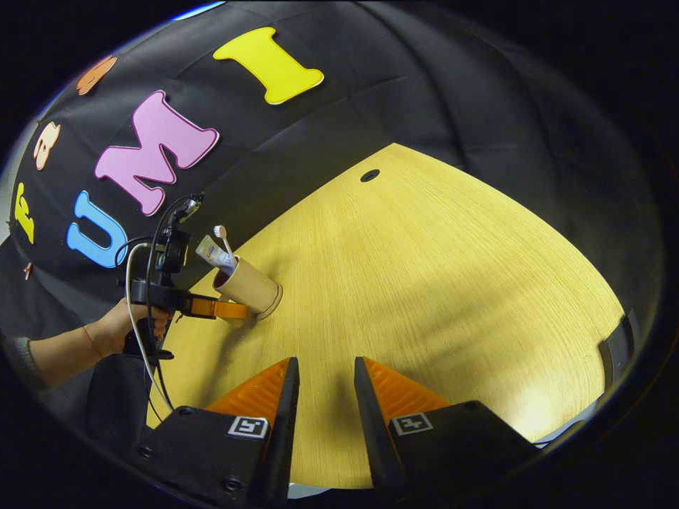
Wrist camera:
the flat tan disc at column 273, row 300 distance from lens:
381 mm
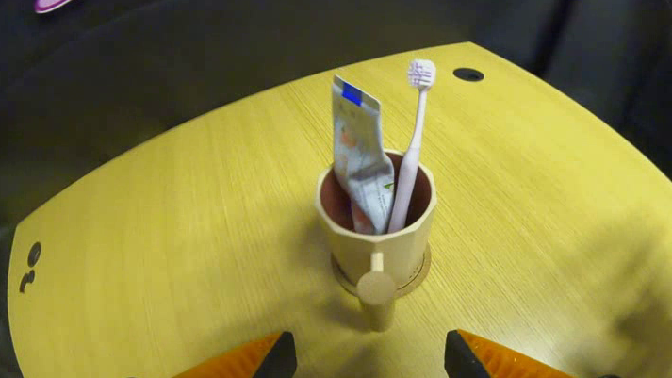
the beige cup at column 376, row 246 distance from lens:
162 mm
